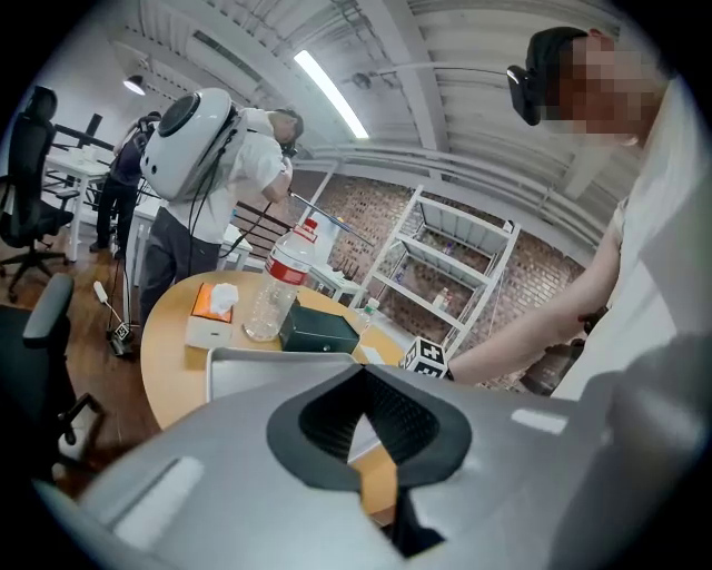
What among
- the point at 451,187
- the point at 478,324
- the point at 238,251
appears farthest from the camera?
the point at 451,187

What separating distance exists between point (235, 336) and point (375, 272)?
4.388ft

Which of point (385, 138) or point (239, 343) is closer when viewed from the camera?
point (239, 343)

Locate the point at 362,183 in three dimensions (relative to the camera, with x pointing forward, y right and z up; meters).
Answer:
(2.719, 0.052, 1.730)

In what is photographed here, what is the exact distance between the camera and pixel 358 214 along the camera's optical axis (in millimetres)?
2629

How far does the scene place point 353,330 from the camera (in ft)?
1.962

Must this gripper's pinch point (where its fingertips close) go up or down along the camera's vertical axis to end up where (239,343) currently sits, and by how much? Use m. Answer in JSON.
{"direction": "down", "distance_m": 0.096}

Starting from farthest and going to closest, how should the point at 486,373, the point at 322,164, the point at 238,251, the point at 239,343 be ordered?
the point at 322,164 → the point at 238,251 → the point at 239,343 → the point at 486,373

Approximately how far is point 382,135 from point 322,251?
9.077ft

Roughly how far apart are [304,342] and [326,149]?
3.844m

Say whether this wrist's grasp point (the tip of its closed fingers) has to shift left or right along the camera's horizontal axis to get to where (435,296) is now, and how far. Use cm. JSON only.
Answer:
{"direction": "right", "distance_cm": 87.9}

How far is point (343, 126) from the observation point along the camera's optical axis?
7.725 feet

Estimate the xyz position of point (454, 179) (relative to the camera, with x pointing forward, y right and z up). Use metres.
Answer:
(1.899, 1.297, 1.378)

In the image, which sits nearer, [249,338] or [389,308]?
[249,338]

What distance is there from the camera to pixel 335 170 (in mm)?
3099

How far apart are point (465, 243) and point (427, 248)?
0.681 meters

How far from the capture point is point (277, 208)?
11.862 feet

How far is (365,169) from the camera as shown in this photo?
9.000ft

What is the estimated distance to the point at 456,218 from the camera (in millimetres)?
1388

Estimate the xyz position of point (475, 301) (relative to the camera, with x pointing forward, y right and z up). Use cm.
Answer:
(158.2, 124.8, -21.9)

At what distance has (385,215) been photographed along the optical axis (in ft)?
7.854

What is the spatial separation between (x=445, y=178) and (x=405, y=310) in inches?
74.85

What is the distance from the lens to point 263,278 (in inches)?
14.71

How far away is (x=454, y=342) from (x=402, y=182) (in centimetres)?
232.5

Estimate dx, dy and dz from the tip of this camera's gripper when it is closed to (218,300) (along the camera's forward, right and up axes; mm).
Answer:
(180, -302, 13)

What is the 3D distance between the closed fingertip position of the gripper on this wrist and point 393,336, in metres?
1.492

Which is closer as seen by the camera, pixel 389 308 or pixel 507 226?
pixel 507 226
